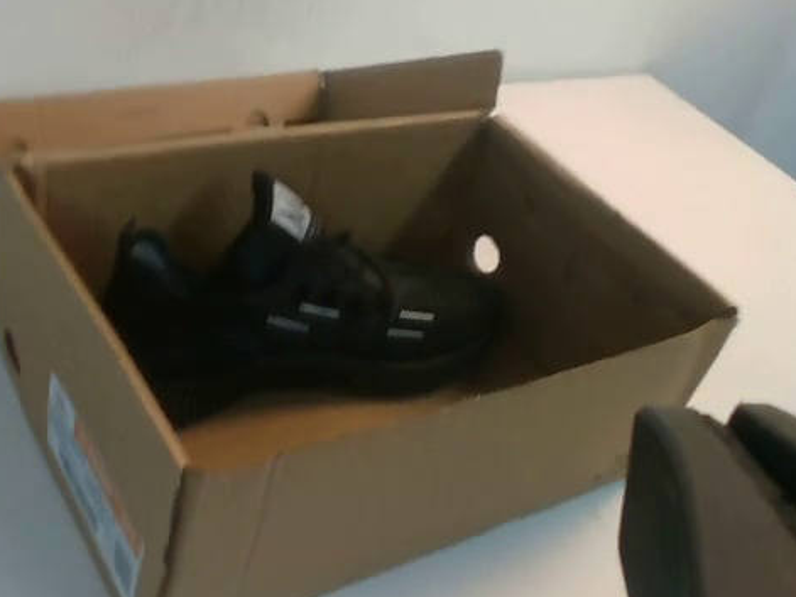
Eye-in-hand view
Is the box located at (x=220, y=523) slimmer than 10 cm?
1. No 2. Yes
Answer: 1
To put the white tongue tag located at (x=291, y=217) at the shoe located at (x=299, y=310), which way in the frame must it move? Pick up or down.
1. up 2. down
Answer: 2
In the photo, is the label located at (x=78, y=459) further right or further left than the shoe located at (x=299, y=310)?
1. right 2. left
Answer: 2
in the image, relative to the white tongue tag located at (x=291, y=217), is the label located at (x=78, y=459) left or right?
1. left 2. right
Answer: 1
